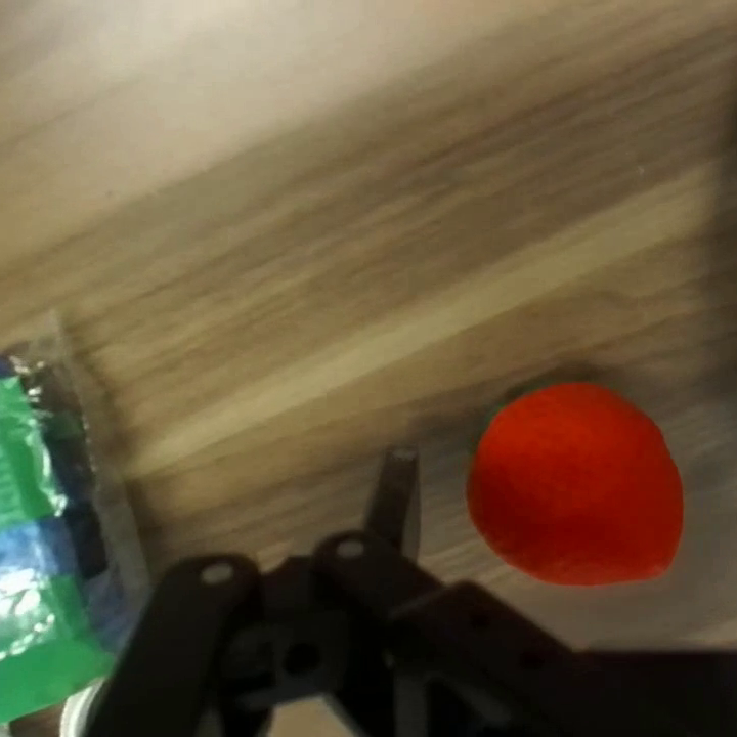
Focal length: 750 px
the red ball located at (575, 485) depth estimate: 144 millimetres
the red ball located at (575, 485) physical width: 44 millimetres
